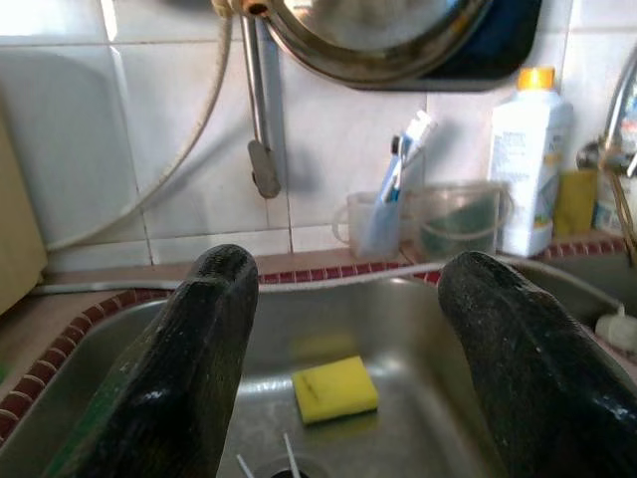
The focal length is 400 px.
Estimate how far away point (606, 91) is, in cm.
56.6
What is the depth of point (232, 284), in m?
0.08
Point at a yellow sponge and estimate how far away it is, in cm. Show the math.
Position in the image: (335, 389)
Edge pixels: (297, 400), (371, 381)
Size in pixels = sqrt((371 - 297)^2 + (400 - 381)^2) = 76 px
True size ≈ 9.5 cm
Distance = focal length * true size / size in pixels = 400 * 9.5 / 76 = 50.0 cm
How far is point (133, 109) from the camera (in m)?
0.48
